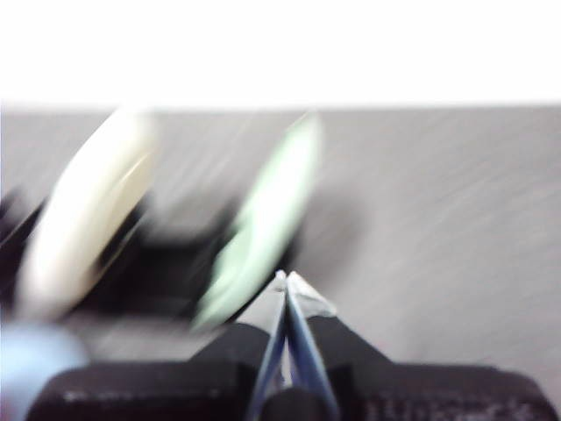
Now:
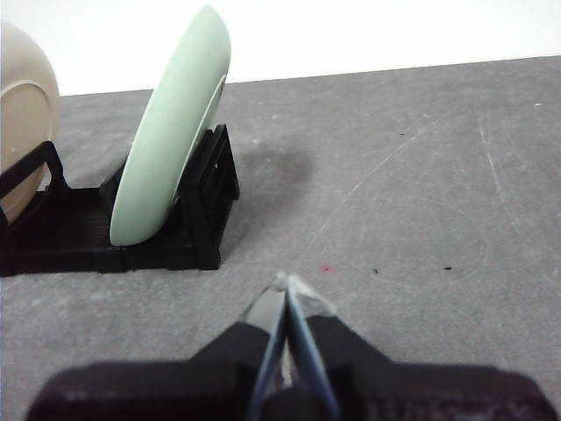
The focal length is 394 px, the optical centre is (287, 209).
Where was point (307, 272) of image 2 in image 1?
hidden
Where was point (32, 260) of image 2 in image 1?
[131, 309]
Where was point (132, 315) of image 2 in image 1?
hidden
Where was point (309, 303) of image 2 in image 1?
on the gripper
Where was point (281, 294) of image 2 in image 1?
on the gripper
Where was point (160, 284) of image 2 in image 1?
hidden
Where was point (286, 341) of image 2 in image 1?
on the gripper
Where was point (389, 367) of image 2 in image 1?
on the gripper
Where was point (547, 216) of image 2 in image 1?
out of view
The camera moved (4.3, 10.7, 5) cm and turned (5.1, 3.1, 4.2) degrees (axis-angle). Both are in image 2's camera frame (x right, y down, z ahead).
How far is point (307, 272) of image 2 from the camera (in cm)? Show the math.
Same point in image 1: hidden, so can't triangulate
Depth ≈ 31.1 cm
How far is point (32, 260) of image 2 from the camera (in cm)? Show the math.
Same point in image 1: (131, 309)
Lens distortion: small
Corrected for the turn = (131, 309) rotated by (-5.1, -3.1, -4.2) degrees = (110, 363)
Shift in y = 363 - 260 = 103 px
Pixels from centre = 363 - 209 = 154 px
Depth = (focal length × move down - pixels from centre × move ahead) / shift = (394 × 10.7 - 154 × 5) / 103 = (4215.8 - 770) / 103 = 3445.8 / 103 = 33.5 cm
